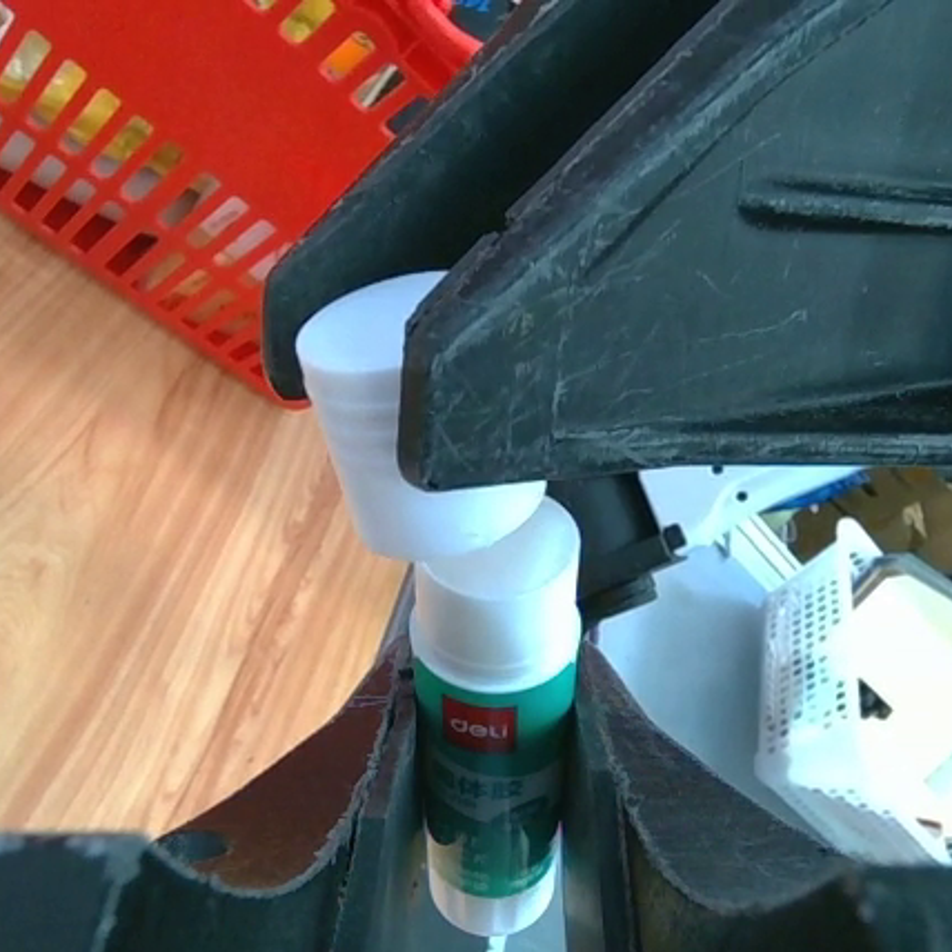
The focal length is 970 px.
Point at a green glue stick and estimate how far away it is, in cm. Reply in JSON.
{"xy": [497, 595], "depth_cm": 9.5}
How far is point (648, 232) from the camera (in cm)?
7.8
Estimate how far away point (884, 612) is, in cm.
85.1
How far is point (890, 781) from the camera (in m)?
0.867
